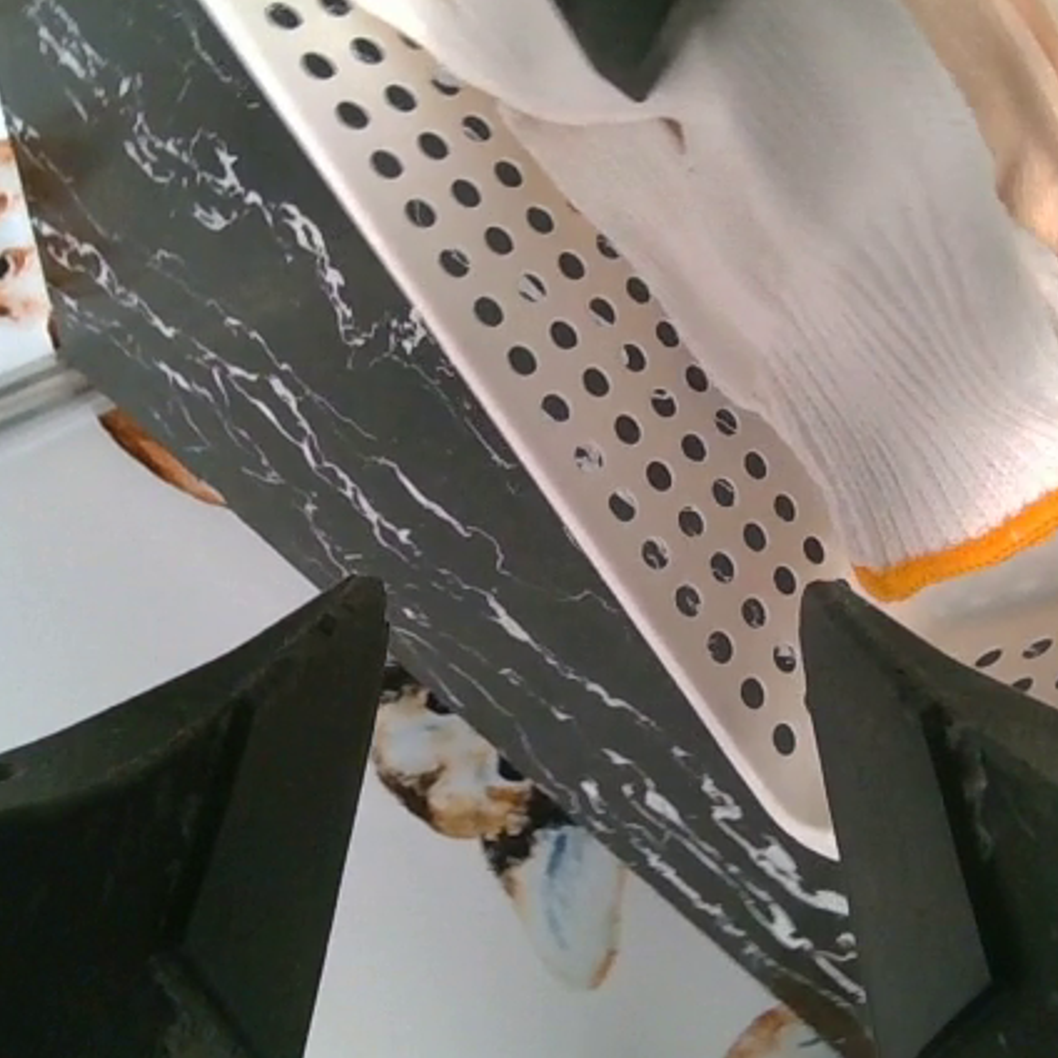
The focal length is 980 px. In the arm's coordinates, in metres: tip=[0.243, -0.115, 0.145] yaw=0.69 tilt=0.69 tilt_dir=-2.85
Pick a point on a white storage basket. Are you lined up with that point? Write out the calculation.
White storage basket: pixel (702, 522)
Going straight down, the gripper lands at: (831, 389)
Offset right in the picture: about -0.035 m
Offset up in the picture: about -0.060 m
Picture right, in the arm's axes = (cos(yaw), sin(yaw)) = (cos(0.69), sin(0.69)) = (0.771, 0.637)
Picture up, in the arm's axes = (-sin(yaw), cos(yaw)) = (-0.637, 0.771)
Move = offset right * picture right + offset up * picture up = -0.035 * (0.771, 0.637) + (-0.060) * (-0.637, 0.771) = (0.011, -0.069) m
Target = tip + move = (0.243, -0.115) + (0.011, -0.069) = (0.254, -0.184) m
Distance to move = sqrt(0.011^2 + (-0.069)^2) = 0.070 m
Lined up (within 0.02 m)? 0.070 >= 0.02, so no
